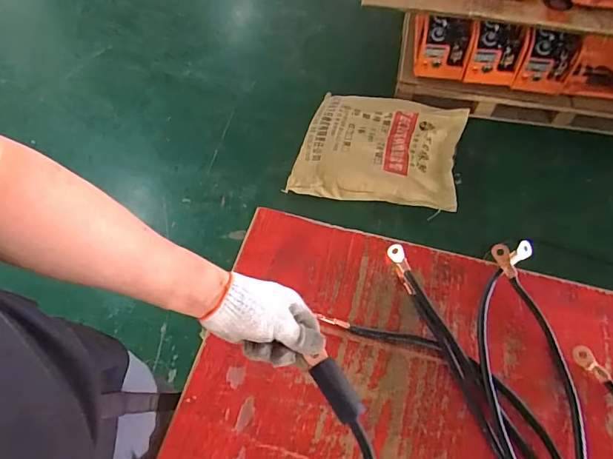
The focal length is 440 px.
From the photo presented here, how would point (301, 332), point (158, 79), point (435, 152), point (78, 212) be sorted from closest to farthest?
1. point (78, 212)
2. point (301, 332)
3. point (435, 152)
4. point (158, 79)

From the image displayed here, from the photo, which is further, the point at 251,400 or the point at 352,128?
the point at 352,128

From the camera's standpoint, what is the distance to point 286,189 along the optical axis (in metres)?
1.675

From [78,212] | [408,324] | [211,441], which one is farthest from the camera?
[408,324]

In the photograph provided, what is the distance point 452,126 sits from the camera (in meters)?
1.683

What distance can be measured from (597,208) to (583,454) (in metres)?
1.193

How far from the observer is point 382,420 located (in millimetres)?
619

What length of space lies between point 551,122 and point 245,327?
5.936ft

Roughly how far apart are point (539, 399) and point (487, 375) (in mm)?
75

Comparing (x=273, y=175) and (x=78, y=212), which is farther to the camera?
(x=273, y=175)

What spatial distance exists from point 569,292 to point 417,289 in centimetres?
24.4

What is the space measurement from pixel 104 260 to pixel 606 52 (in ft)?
6.163

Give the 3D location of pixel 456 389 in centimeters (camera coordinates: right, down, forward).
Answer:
(21.6, 23.0, 63.2)

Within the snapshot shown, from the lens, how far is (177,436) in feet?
1.999

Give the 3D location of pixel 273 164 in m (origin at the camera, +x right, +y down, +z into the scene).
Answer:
(-0.134, -0.261, 1.770)

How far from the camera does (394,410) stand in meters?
0.623

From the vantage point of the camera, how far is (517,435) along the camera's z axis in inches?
23.72

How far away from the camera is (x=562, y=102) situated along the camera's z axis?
1.758 m

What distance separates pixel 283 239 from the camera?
2.508 feet

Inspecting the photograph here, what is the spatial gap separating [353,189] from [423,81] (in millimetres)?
604

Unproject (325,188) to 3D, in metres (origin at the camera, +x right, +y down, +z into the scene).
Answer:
(0.070, -0.155, 1.657)

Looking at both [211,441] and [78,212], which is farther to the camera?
[211,441]

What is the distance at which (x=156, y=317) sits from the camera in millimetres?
1429
